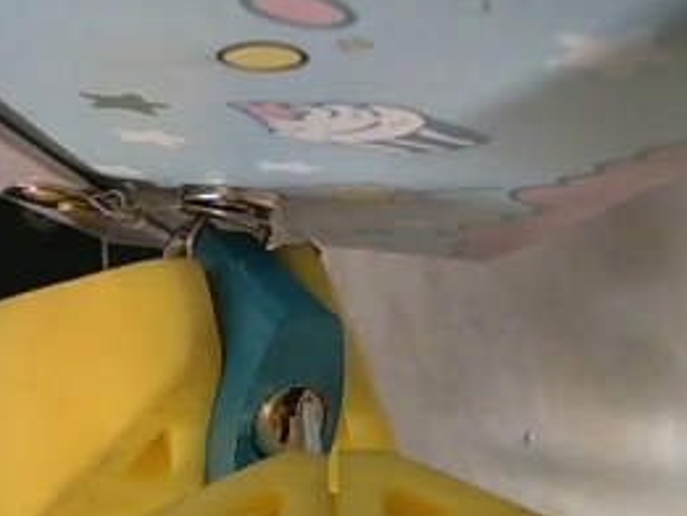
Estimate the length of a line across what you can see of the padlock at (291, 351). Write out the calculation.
Physical span ≈ 1.3 cm
Edge pixels: (221, 354), (342, 349)
Apparent span = √((342 − 221)² + (354 − 349)²) = 121 px
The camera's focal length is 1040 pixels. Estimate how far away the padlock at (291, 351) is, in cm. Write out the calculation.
Depth = focal length × physical span / apparent span = 1040 × 1.3 / 121 = 11.2 cm
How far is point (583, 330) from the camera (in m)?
0.24
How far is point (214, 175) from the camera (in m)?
0.11
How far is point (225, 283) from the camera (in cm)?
11.4
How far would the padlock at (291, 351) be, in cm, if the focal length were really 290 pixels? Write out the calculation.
Depth = focal length × physical span / apparent span = 290 × 1.3 / 121 = 3.1 cm
